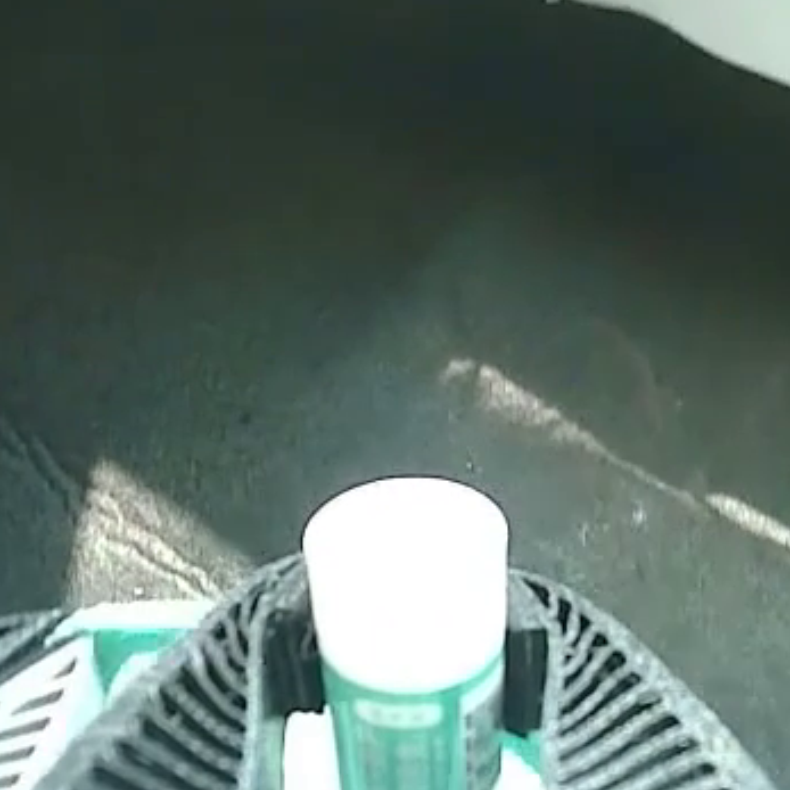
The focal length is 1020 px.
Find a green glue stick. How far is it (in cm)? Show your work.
Pixel: (406, 549)
Endpoints: (335, 734), (499, 734)
Apparent span = 499 - 335 = 164 px
True span: about 2.0 cm
Distance = focal length * true span / apparent span = 1020 * 2.0 / 164 = 12.4 cm
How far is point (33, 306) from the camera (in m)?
0.423
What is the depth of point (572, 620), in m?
0.128
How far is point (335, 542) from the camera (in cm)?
12.3
